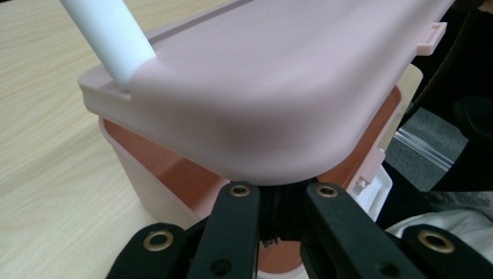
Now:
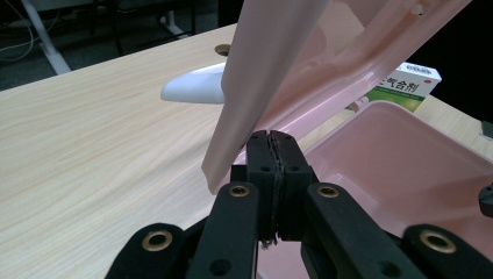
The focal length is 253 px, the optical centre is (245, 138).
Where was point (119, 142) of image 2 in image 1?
[20, 87]
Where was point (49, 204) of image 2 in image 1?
out of view
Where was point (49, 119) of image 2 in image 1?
out of view
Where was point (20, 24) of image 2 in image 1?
out of view
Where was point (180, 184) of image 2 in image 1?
[93, 121]
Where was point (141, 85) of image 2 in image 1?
[45, 29]
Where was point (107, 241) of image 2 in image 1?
[11, 179]
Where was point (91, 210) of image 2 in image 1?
out of view
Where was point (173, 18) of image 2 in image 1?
out of view
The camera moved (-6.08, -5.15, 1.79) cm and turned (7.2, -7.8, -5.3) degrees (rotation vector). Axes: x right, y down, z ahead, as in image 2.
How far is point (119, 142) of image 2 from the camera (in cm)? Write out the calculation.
Match in image 1: (20, 87)
Lens distortion: small
With the camera's turn undone = (20, 87) rotated by (-7.2, 7.8, 5.3) degrees = (82, 106)
Shift in x = 82 - 119 = -37 px
Pixels from centre = 82 - 245 = -163 px
Depth = (focal length * move right - pixels from centre * move ahead) / shift = (253 * (-6.08) - (-163) * 1.79) / (-37) = (-1538.24 - (-291.77)) / (-37) = -1246.47 / (-37) = 33.7 cm
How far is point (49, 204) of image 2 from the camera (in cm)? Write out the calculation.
Match in image 1: out of view, so can't triangulate
Estimated depth ~ 27.1 cm
